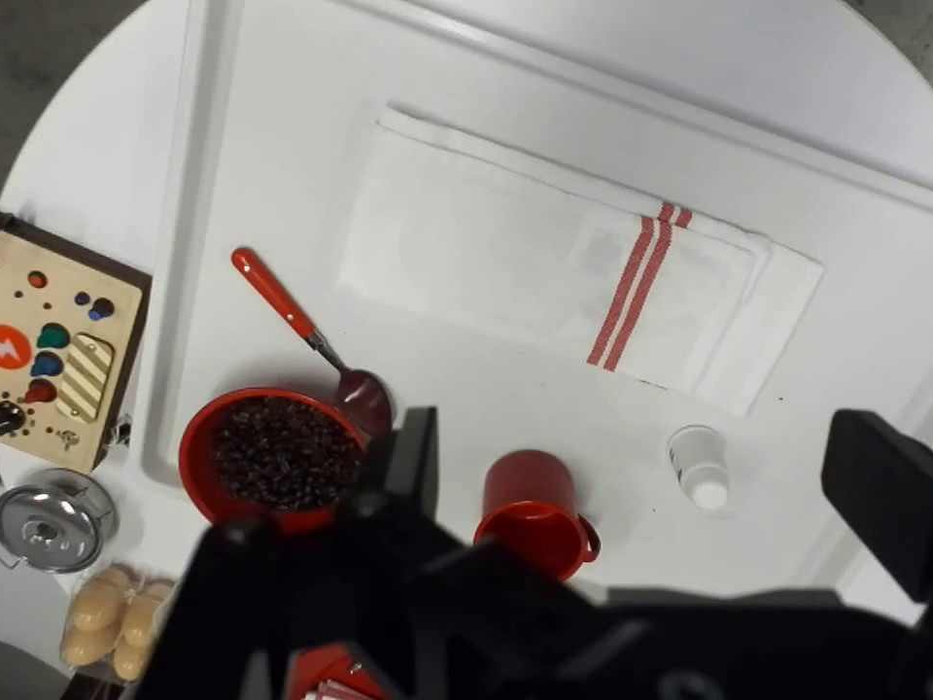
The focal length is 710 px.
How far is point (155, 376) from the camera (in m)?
0.59
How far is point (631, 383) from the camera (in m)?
0.59
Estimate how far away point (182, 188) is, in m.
0.52
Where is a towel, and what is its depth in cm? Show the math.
Pixel: (517, 249)
Endpoints: (357, 197), (791, 332)
Size in pixels = √((791 - 357)² + (332 - 197)²) = 455 px
True size ≈ 35.6 cm
Depth = focal length × true size / size in pixels = 710 × 35.6 / 455 = 55.6 cm
